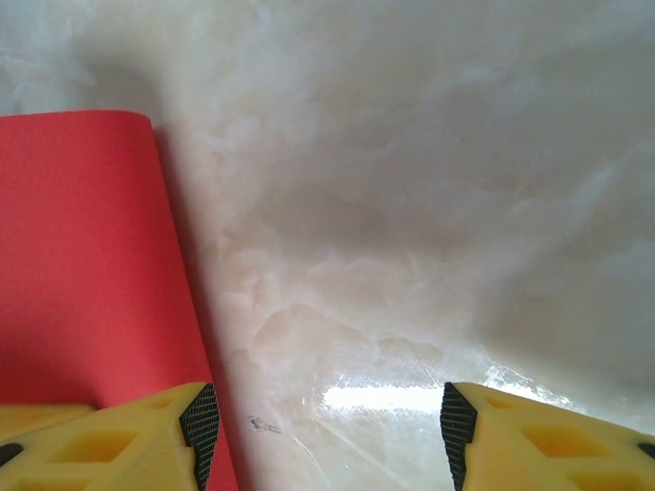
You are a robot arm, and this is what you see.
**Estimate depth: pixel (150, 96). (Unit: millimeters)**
139 mm or so.

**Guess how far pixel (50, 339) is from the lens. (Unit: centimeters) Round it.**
Somewhere near 12 cm.

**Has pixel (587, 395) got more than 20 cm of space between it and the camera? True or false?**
false

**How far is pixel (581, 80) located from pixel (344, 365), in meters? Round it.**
Around 0.10 m.

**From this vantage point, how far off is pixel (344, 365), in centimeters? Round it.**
Pixel (344, 365) sits about 13 cm away.

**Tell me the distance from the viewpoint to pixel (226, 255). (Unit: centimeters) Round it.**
Close to 14 cm.

